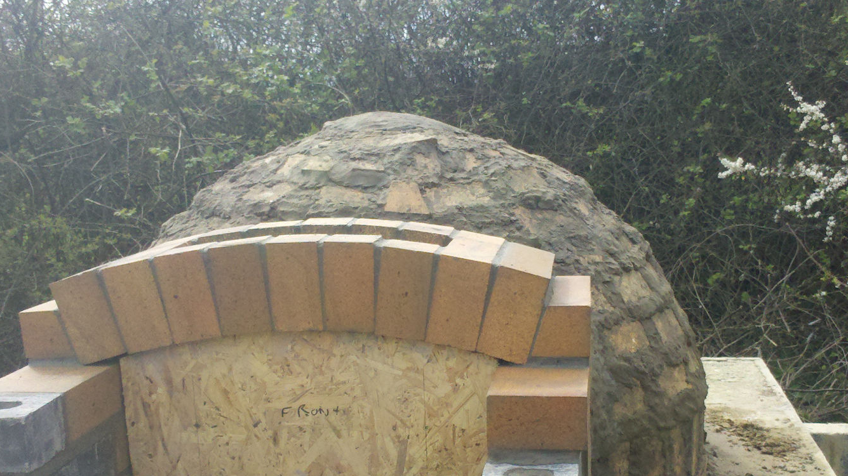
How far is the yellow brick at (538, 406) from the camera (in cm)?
219.9
